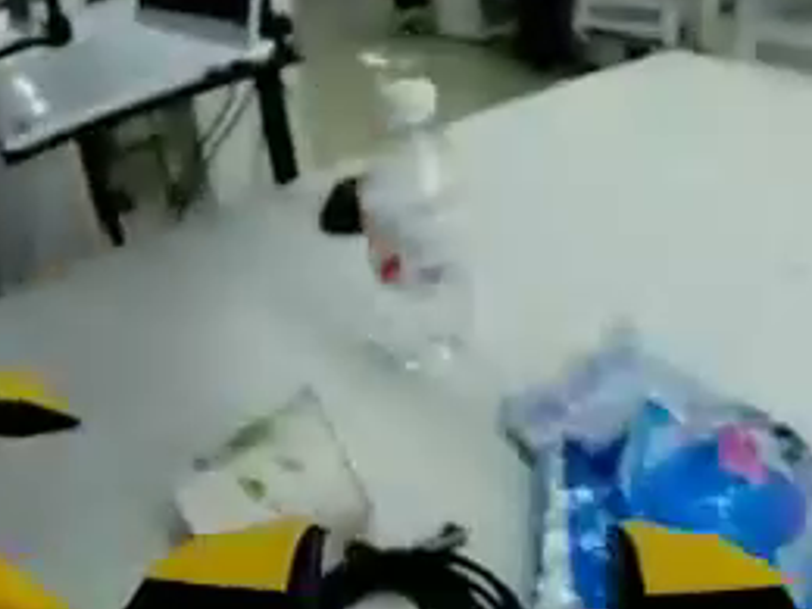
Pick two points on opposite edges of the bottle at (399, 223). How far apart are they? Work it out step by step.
Real span ≈ 4.9 cm
Edges: (366, 228), (453, 217)
Apparent span = √((453 − 366)² + (228 − 217)²) = 88 px
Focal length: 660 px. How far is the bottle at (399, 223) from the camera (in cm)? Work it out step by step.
Depth = focal length × real span / apparent span = 660 × 4.9 / 88 = 36.8 cm
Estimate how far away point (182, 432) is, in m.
0.36
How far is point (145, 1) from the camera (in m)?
0.76
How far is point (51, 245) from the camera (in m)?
1.74
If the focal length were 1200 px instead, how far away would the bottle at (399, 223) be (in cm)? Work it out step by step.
Depth = focal length × real span / apparent span = 1200 × 4.9 / 88 = 66.8 cm
